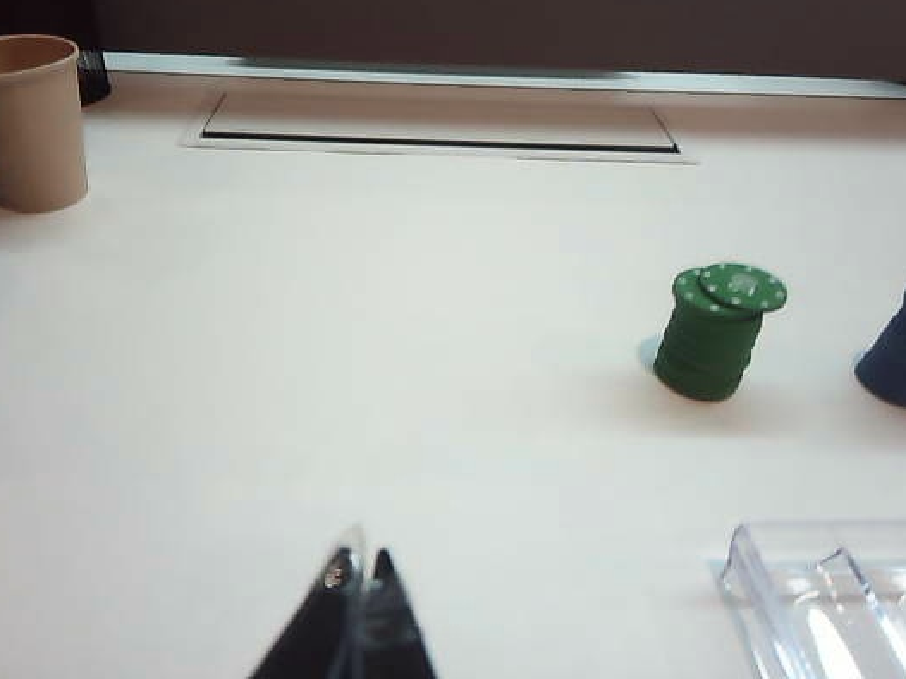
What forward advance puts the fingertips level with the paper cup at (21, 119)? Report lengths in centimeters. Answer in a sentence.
Projected onto the approach axis, the distance from the fingertips to the paper cup at (21, 119) comes to 37.3 cm.
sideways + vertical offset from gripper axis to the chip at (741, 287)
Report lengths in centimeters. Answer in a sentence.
The sideways and vertical offset from the gripper's axis to the chip at (741, 287) is 14.5 cm to the right and 10.0 cm down.
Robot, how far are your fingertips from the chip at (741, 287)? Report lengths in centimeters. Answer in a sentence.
The straight-line distance between the gripper tips and the chip at (741, 287) is 30.0 cm.
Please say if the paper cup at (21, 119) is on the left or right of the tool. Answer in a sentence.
To grasp the paper cup at (21, 119), the jaws have to slide left.
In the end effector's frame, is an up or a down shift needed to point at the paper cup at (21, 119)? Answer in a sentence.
For pointing at the paper cup at (21, 119), the required vertical shift in gripper coordinates is down.
